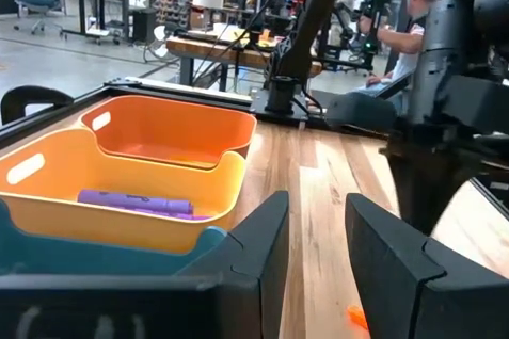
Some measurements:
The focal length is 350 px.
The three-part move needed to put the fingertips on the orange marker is 43 millimetres to the right, 187 millimetres down and 146 millimetres forward.
